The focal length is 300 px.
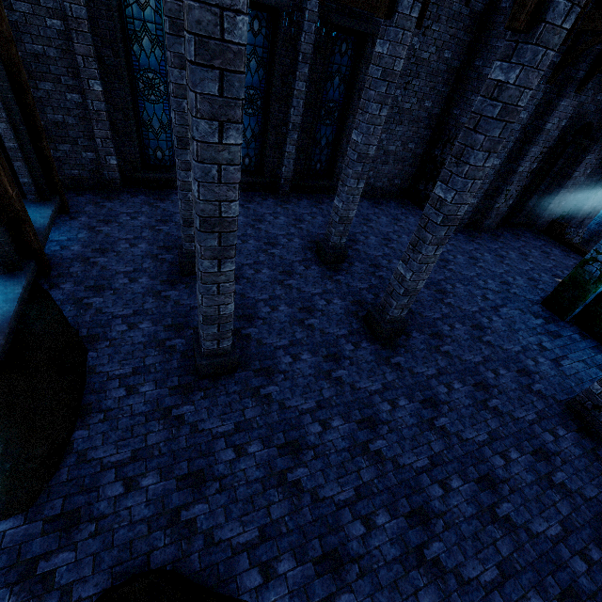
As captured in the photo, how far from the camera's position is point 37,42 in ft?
24.0

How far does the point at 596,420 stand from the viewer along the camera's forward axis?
20.2 feet

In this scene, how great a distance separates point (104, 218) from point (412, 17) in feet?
29.0

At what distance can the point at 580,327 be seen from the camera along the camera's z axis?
357 inches

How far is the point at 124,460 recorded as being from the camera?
430cm

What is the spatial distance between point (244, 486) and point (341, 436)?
1.77m

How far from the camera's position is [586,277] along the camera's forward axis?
8.59 metres

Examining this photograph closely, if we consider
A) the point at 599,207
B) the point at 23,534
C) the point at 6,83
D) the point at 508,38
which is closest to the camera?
the point at 23,534

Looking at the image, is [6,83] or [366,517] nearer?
[366,517]

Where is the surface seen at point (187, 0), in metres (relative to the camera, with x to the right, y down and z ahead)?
(-0.91, -2.40, 2.41)

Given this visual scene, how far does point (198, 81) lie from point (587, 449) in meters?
8.79

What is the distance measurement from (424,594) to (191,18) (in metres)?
6.66

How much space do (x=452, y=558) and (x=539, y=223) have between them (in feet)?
52.8

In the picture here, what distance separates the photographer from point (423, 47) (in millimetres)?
10562

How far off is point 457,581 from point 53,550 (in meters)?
5.05

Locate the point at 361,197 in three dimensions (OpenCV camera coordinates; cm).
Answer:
(280, -479, 1388)

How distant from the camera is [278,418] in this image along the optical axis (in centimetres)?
521

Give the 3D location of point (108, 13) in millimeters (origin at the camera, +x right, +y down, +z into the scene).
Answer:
(-4833, -7220, 7562)

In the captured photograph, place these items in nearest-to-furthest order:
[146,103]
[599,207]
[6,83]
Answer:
[6,83] < [146,103] < [599,207]

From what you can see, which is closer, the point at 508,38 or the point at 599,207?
the point at 508,38

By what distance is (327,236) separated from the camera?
8.80 metres

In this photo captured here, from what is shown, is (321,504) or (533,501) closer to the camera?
(321,504)

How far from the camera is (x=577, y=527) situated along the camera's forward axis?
479 cm
